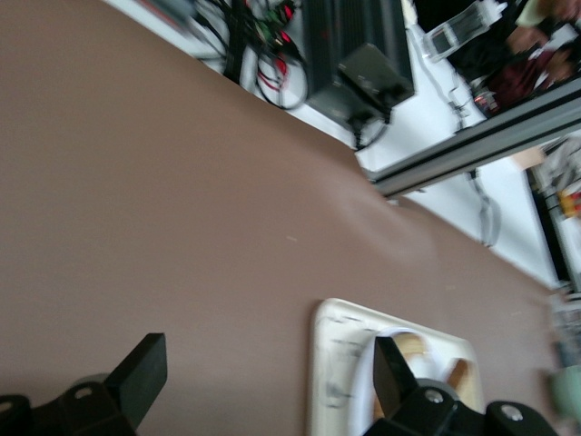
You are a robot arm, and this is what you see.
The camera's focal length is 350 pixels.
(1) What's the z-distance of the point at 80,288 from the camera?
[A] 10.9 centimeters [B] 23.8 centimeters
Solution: [B] 23.8 centimeters
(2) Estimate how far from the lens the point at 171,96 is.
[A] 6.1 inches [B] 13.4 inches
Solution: [B] 13.4 inches
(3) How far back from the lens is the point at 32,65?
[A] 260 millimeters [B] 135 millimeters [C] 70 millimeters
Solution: [A] 260 millimeters
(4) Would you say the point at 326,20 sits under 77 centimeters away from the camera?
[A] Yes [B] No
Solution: [A] Yes
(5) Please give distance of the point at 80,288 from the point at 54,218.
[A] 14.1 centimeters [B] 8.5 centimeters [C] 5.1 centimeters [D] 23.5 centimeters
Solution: [C] 5.1 centimeters
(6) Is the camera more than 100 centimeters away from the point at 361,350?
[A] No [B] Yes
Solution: [A] No
